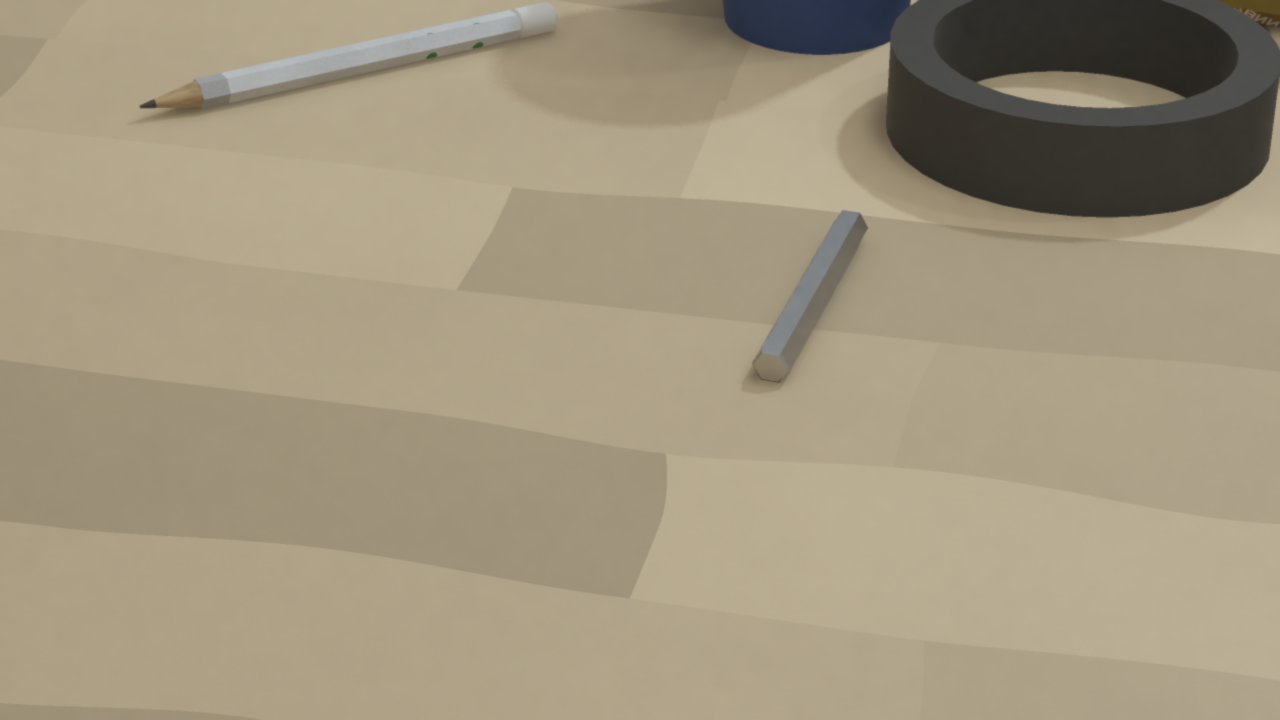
- what depth is the pencil at <359, 58> at
- 29 inches
- Measure how far the pencil at <359, 58> and the surface at <907, 71> are from each other.
- 6 inches
- how far is the surface at <1054, 183> from the surface at <1002, 363> in real life
- 3 inches
- Distance of the surface at <831, 43> from camera < 40 inches?
- yep
- How much distance separates the camera from the surface at <414, 57>?
- 30 inches
- need distance the surface at <831, 43> to the surface at <414, 57>
- 4 inches
- What's the range from the camera to the surface at <907, 71>?
- 27 inches
